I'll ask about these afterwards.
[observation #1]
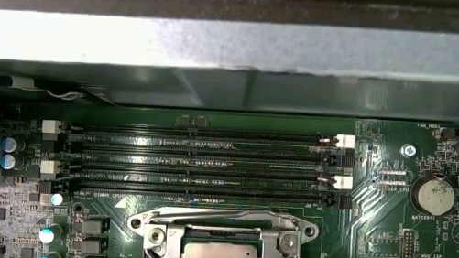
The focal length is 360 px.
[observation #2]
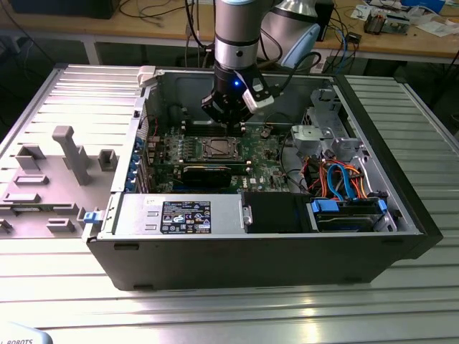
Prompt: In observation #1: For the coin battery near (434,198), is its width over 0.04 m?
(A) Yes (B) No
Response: B

